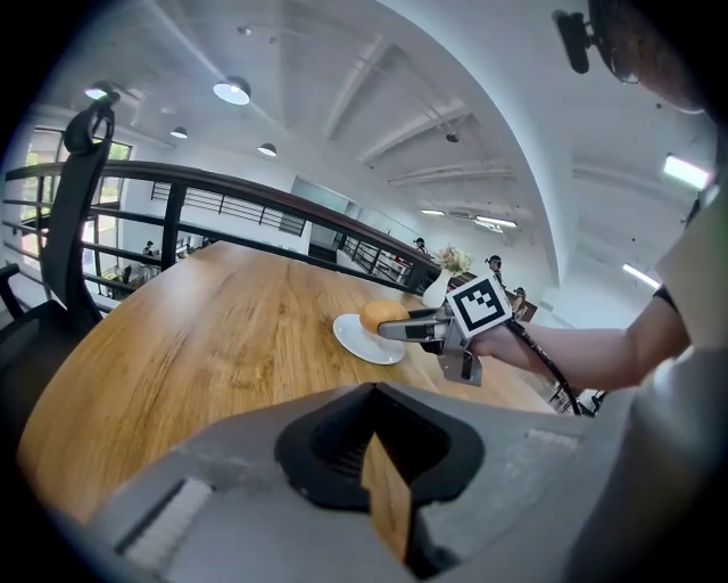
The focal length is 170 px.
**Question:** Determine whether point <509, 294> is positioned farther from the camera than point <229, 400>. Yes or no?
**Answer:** Yes.

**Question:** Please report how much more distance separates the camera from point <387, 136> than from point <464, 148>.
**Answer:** 0.8 m, approximately.

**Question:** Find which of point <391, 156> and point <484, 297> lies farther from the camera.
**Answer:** point <391, 156>

